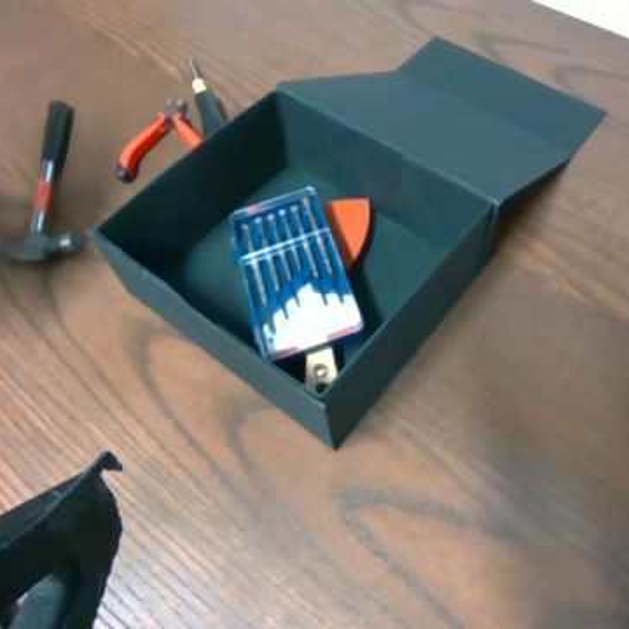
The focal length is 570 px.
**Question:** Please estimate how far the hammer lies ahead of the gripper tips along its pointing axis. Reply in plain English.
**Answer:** For the fingertips to be even with the hammer, the arm must advance 345 mm.

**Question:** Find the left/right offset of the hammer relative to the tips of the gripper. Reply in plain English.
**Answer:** Centering the tool tip on the hammer calls for a sideways translation of 267 mm to the left.

